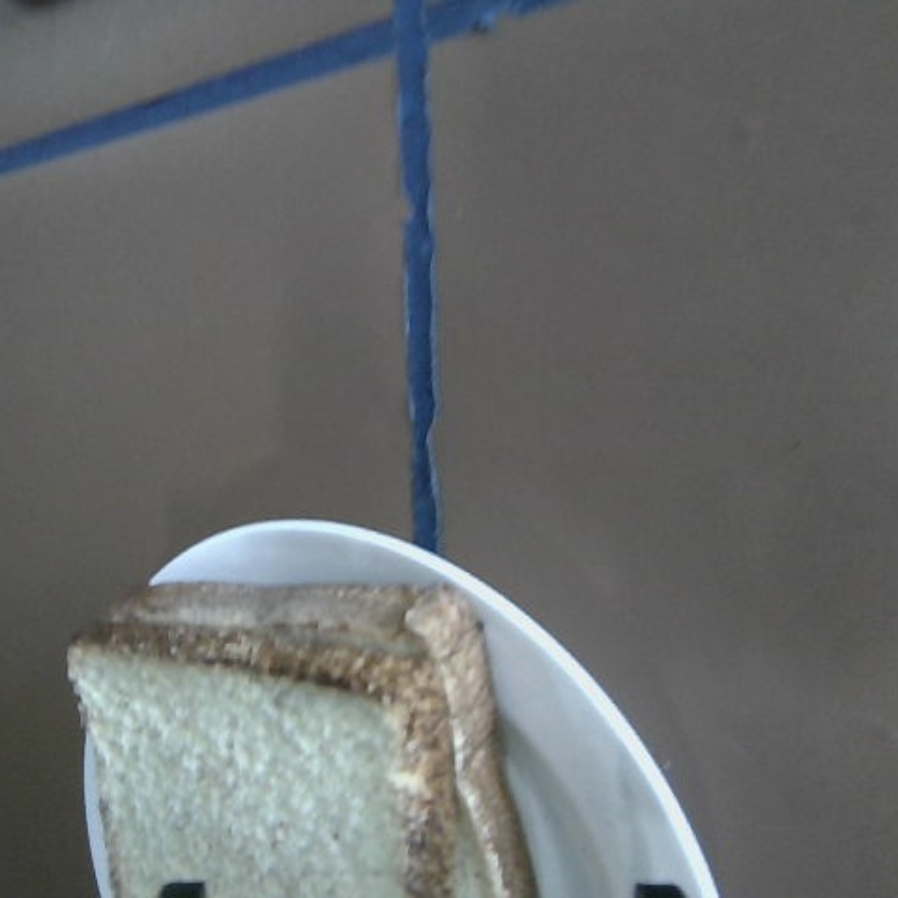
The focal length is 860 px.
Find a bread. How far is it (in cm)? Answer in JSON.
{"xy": [292, 739], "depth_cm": 19.0}
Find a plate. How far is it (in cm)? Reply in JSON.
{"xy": [608, 831], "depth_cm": 19.0}
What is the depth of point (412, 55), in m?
0.227
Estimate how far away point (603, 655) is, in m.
0.212
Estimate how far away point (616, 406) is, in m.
0.205
